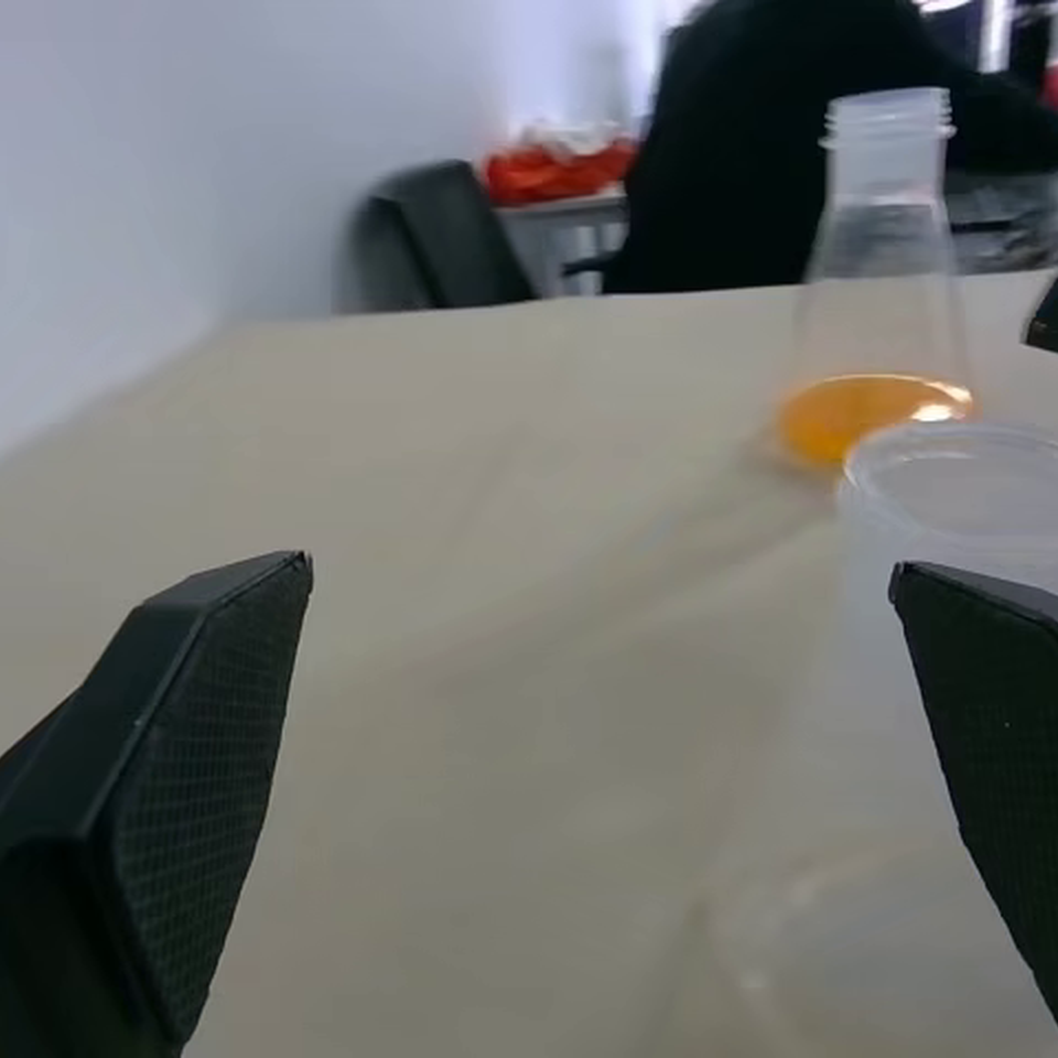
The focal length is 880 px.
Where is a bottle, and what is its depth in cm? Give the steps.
Position in the image: (882, 358)
Edges: (850, 98), (877, 428)
Size in pixels = √((877 − 850)² + (428 − 98)²) = 331 px
Real size ≈ 13.4 cm
Depth = focal length × real size / size in pixels = 880 × 13.4 / 331 = 35.6 cm
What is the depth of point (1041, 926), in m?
0.072
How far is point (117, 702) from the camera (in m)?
0.065
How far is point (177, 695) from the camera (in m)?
0.066
